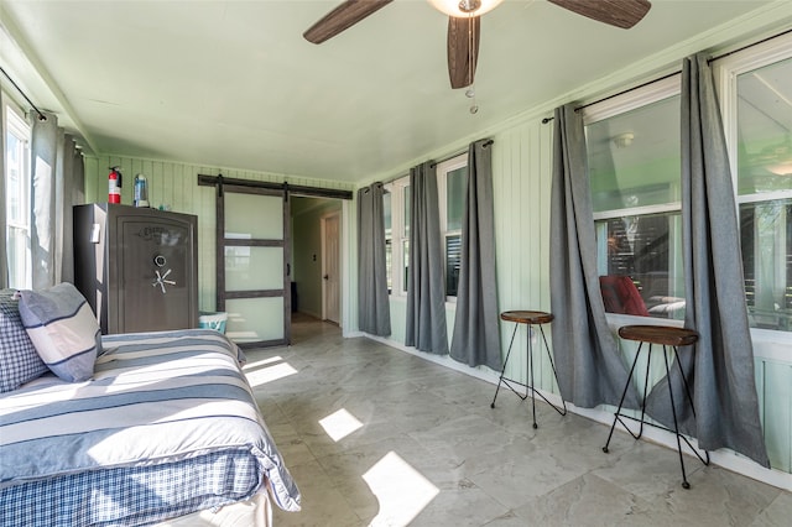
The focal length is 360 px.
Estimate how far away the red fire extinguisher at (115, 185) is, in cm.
363.1
